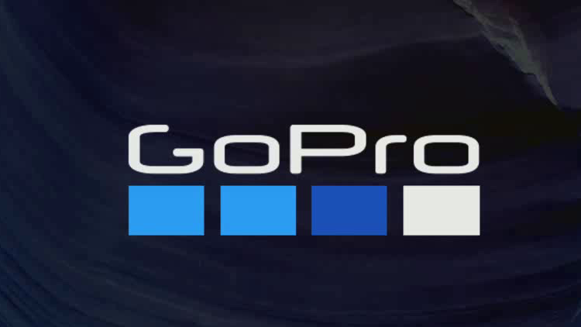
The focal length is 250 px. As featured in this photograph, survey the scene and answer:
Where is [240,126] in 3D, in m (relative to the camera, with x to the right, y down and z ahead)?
(-0.029, -0.025, 0.143)

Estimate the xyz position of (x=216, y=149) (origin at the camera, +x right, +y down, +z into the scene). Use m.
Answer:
(-0.044, -0.010, 0.142)

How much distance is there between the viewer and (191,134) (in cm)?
14.3

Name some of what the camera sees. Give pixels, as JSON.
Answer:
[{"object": "dark start-up logo screen", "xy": [304, 180]}]

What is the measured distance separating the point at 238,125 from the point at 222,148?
0.058ft

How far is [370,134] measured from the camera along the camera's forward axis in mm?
134

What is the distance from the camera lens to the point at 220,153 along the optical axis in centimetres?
14.2

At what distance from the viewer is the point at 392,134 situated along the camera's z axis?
0.433 ft

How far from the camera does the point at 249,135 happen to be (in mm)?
142

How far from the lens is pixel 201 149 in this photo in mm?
142

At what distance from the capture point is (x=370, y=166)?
0.439ft

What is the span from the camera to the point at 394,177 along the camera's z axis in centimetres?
13.1
